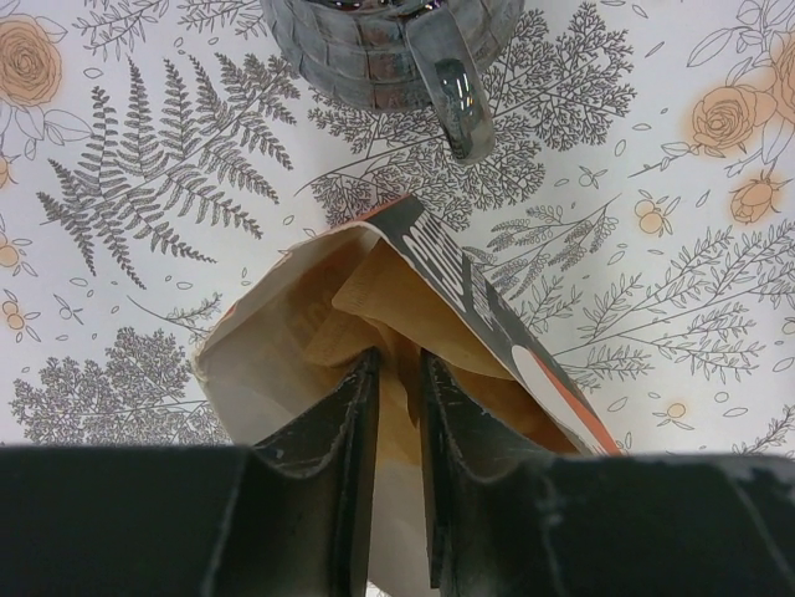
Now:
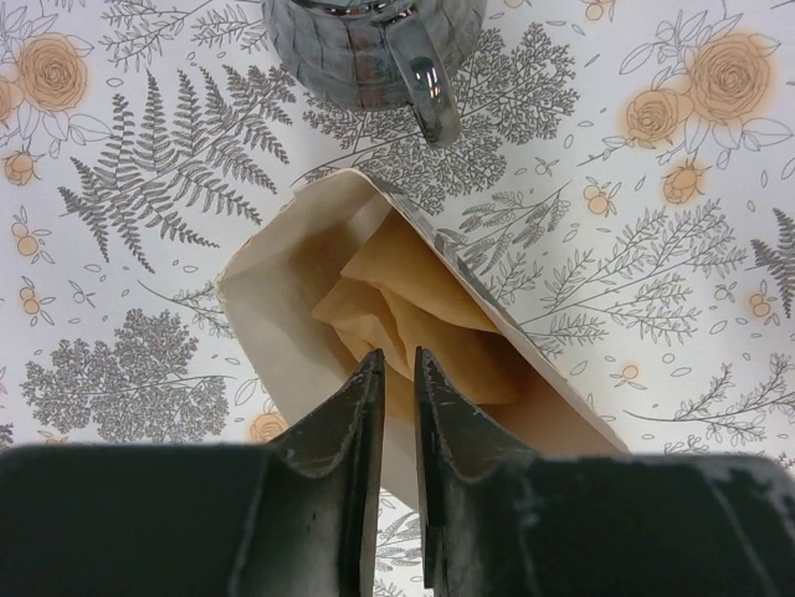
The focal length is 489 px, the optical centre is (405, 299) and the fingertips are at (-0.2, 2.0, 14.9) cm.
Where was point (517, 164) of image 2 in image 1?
[557, 174]
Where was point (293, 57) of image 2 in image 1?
[294, 50]
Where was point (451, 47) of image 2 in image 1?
[485, 37]
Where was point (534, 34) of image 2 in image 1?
[585, 16]
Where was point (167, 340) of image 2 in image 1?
[161, 361]
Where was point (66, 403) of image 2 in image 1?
[58, 423]
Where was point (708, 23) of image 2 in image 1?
out of view
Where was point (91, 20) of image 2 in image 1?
[63, 1]
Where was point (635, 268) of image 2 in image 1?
[690, 295]
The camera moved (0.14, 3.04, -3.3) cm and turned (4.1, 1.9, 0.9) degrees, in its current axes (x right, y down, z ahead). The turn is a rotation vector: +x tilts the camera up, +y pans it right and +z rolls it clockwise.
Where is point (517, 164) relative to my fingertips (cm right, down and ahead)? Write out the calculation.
Same point in image 1: (557, 174)
Lens distortion: small
With the camera's turn undone = (557, 174) rotated by (-4.1, -1.9, -0.9) degrees = (536, 210)
Disparity in y = 210 - 164 = 46 px
Pixels from centre = 210 - 299 = -89 px
Depth = (focal length * move down - pixels from centre * move ahead) / disparity = (489 * 3.04 - (-89) * (-3.3)) / 46 = (1486.56 - 293.7) / 46 = 1192.86 / 46 = 25.9 cm
Right of the camera = (x - centre x) * depth / focal length = (517 - 405) * 25.9 / 489 = 5.9 cm
Down from the camera = (y - centre y) * depth / focal length = (164 - 299) * 25.9 / 489 = -7.2 cm
Offset = (right, down, depth) - fingertips = (5.9, -7.2, 25.9) - (-0.2, 2.0, 14.9) = (6.1, -9.2, 11.0) cm
Between the fingers? no
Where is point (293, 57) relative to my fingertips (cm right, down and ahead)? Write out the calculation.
Same point in image 1: (294, 50)
Lens distortion: small
With the camera's turn undone = (294, 50) rotated by (-4.1, -1.9, -0.9) degrees = (277, 93)
Disparity in y = 93 - 57 = 36 px
Pixels from centre = 93 - 299 = -206 px
Depth = (focal length * move down - pixels from centre * move ahead) / disparity = (489 * 3.04 - (-206) * (-3.3)) / 36 = (1486.56 - 679.8) / 36 = 806.76 / 36 = 22.4 cm
Right of the camera = (x - centre x) * depth / focal length = (293 - 405) * 22.4 / 489 = -5.1 cm
Down from the camera = (y - centre y) * depth / focal length = (57 - 299) * 22.4 / 489 = -11.1 cm
Offset = (right, down, depth) - fingertips = (-5.1, -11.1, 22.4) - (-0.2, 2.0, 14.9) = (-4.9, -13.1, 7.5) cm
Between the fingers? no
